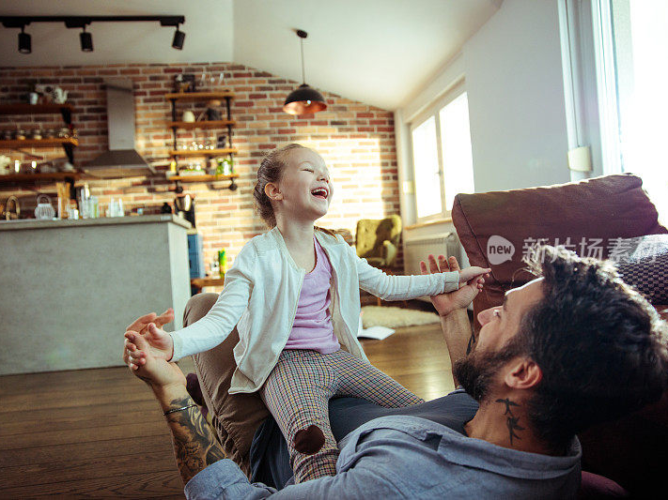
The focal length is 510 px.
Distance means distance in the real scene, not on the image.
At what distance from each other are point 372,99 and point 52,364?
446 centimetres

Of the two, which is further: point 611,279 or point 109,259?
point 109,259

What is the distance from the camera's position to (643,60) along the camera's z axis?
2.71 metres

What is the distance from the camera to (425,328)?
13.0 ft

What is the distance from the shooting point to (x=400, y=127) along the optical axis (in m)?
6.18

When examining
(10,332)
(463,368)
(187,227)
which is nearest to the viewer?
(463,368)

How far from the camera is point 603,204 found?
1768 millimetres

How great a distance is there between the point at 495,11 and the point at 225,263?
357 cm

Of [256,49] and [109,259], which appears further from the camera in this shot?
[256,49]

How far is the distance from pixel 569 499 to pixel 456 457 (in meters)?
0.21

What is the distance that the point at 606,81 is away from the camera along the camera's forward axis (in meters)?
2.89

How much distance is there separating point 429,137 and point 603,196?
13.5 ft

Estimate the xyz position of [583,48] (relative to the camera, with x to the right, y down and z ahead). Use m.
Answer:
(1.43, -1.16, 2.96)

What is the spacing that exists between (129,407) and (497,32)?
11.2 ft

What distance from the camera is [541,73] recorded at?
3211 mm

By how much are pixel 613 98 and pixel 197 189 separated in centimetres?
444

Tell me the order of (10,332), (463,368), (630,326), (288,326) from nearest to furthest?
1. (630,326)
2. (463,368)
3. (288,326)
4. (10,332)

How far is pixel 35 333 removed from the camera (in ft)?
10.8

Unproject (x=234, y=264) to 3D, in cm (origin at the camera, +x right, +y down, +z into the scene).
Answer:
(-25, 4, 128)

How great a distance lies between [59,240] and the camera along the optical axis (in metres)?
3.28

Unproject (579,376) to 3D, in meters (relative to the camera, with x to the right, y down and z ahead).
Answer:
(0.31, 0.16, 0.66)

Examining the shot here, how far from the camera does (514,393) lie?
716 mm

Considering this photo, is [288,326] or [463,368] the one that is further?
[288,326]
